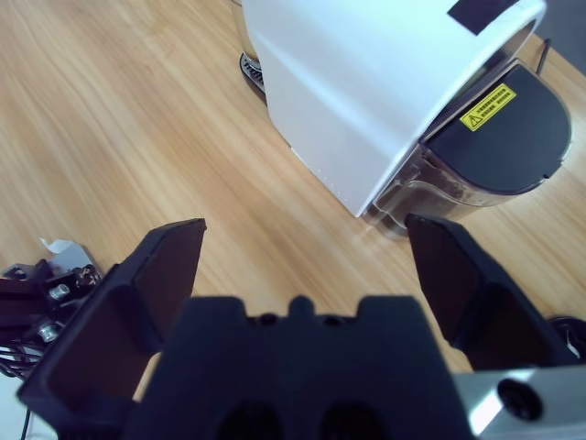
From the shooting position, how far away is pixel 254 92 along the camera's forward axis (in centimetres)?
38.0

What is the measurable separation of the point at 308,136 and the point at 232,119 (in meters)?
0.137

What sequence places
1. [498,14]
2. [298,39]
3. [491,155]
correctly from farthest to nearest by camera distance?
[298,39], [491,155], [498,14]

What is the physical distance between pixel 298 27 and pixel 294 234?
20.3cm

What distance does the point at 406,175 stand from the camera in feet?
0.685

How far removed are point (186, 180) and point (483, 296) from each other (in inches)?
13.60

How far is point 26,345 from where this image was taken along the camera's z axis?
251mm

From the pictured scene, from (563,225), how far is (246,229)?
40.0cm

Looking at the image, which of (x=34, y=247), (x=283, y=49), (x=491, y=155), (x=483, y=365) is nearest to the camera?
(x=483, y=365)

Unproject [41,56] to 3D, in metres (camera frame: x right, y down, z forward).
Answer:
(-0.393, -0.268, 0.392)

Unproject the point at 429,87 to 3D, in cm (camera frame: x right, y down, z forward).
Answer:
(7.1, -8.0, 14.8)

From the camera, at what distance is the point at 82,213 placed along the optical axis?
1.099ft

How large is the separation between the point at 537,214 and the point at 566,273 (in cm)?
7.9

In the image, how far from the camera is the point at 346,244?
0.330 metres

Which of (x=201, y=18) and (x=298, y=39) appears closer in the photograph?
(x=298, y=39)

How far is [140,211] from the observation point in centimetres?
33.6

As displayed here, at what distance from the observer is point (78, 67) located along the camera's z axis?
15.23 inches

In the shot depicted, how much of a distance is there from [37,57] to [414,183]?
1.866ft

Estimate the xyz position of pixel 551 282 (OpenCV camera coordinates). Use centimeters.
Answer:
(30.2, 6.0, 32.1)

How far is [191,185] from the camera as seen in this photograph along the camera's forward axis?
34.5cm

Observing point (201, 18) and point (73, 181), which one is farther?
point (201, 18)

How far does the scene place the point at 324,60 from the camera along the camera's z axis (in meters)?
0.193

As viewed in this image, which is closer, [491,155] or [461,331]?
[461,331]
